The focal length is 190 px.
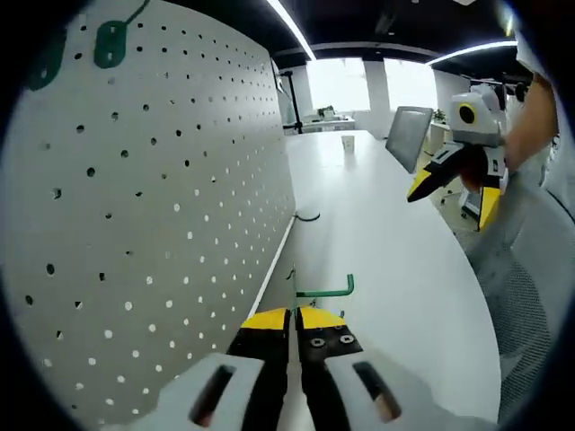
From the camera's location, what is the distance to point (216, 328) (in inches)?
6.26

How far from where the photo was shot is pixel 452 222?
140.7 centimetres

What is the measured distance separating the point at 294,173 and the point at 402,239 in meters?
0.484

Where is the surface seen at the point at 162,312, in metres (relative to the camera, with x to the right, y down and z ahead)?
(-0.092, 0.066, 0.101)

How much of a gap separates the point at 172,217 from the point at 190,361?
0.127 m

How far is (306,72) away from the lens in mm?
4022

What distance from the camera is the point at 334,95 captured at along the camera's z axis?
4319mm

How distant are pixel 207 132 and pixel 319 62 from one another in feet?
18.856

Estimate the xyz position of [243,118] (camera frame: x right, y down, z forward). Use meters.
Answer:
(-0.058, -0.126, 0.207)

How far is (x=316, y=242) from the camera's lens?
0.347 m

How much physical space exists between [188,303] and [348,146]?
3.083 feet

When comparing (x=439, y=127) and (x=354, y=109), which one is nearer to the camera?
(x=439, y=127)

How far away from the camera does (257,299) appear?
0.250 meters

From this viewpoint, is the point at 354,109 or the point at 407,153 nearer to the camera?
the point at 407,153

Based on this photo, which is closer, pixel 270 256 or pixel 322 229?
pixel 270 256

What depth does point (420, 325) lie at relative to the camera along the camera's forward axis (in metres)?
0.168

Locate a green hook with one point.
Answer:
(329, 294)

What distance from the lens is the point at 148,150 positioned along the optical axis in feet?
0.306
